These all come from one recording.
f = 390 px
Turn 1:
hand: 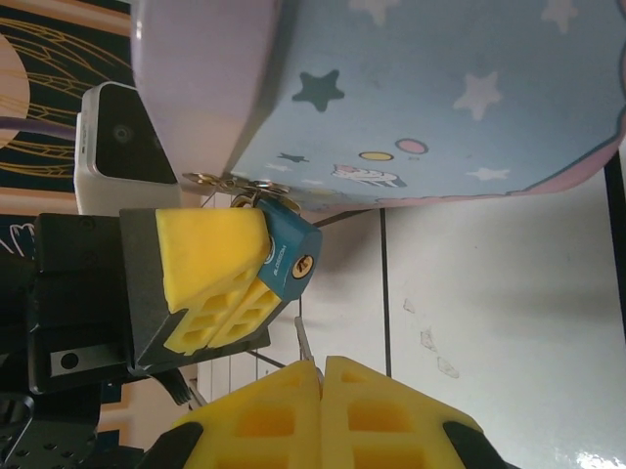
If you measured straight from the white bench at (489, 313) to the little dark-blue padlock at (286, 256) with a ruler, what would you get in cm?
7.3 centimetres
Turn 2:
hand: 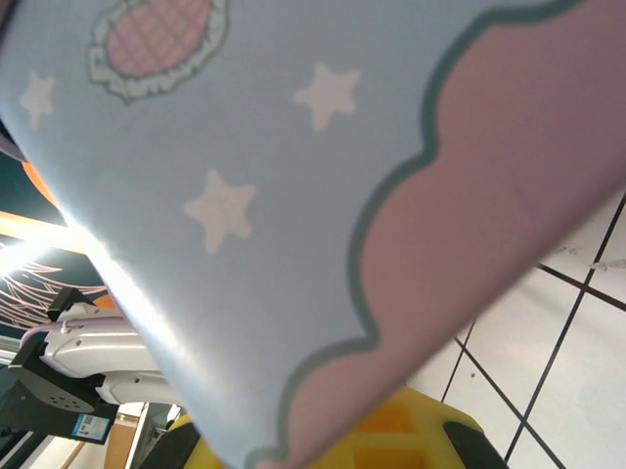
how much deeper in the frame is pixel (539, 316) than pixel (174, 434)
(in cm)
21.3 centimetres
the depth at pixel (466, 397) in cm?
33.7 centimetres
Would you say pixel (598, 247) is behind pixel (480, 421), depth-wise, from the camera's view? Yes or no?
no
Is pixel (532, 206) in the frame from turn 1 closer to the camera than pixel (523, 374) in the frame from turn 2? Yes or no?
yes
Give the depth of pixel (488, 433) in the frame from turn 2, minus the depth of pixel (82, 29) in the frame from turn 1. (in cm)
-39.0 centimetres
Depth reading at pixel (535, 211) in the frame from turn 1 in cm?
11.8 centimetres
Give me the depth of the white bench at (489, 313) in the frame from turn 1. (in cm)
13.1 centimetres
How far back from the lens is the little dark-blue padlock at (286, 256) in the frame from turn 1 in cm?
11.5 centimetres
